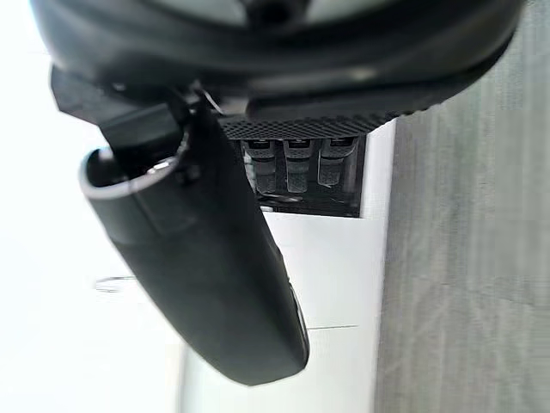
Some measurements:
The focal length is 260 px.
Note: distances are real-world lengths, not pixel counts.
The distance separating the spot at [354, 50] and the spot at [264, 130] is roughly 0.04 m.
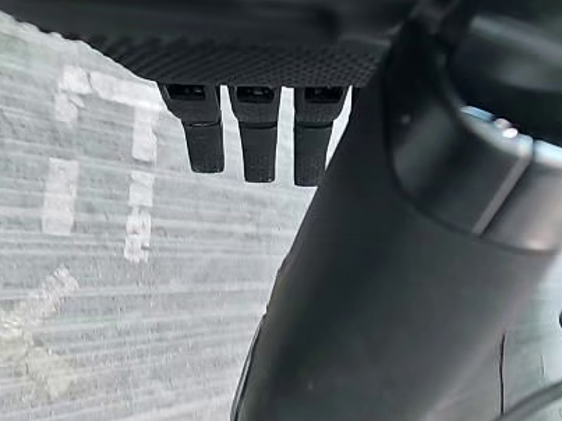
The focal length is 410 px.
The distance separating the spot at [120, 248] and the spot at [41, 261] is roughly 0.11 m.
